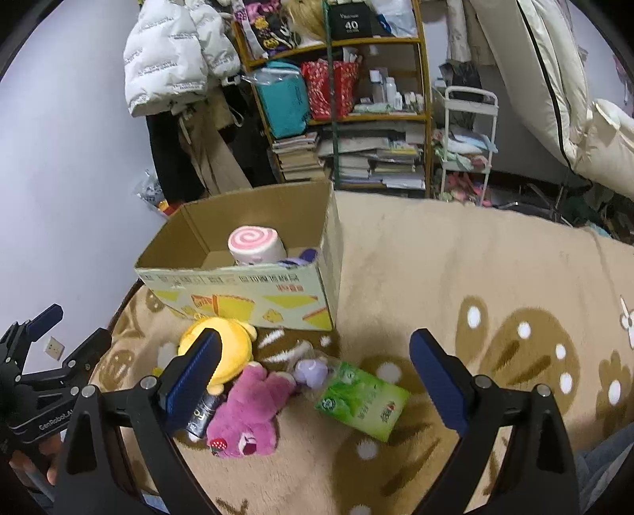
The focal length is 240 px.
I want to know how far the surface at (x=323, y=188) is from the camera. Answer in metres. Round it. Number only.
0.30
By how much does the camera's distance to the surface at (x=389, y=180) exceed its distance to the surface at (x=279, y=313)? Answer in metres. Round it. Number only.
0.75
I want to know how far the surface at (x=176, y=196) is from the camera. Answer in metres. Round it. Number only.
0.94
